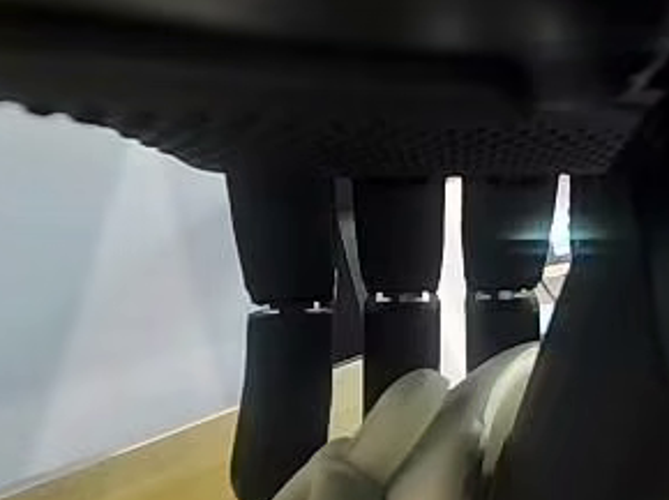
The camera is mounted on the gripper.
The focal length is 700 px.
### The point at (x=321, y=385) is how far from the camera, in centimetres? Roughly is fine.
14

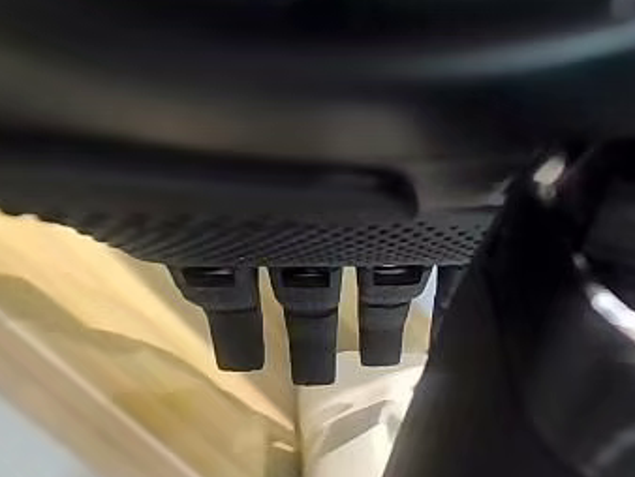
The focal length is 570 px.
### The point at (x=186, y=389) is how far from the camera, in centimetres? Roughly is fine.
16

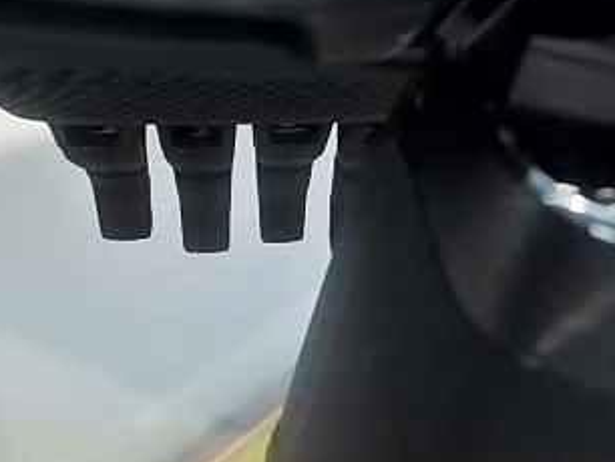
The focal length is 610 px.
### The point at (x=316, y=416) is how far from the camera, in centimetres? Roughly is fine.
7

